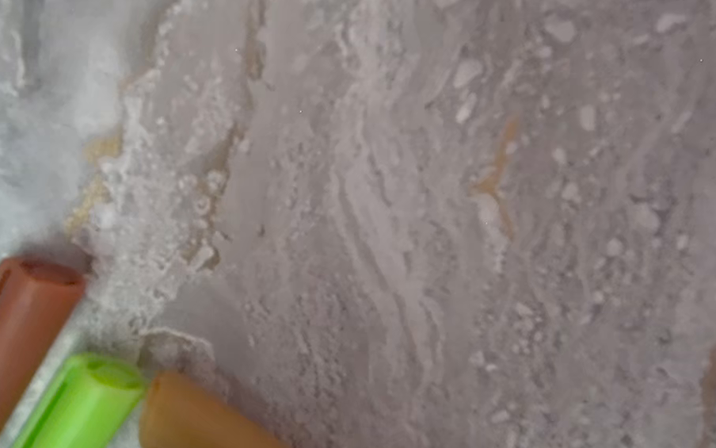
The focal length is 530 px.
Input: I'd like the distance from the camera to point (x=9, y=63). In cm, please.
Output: 7.7 cm.
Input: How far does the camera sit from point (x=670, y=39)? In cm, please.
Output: 10.8 cm.
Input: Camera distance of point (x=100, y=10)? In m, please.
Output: 0.080 m.
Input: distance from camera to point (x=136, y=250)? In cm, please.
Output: 9.0 cm.
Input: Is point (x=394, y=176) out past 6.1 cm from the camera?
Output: Yep.
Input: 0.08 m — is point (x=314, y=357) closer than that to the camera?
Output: Nope.
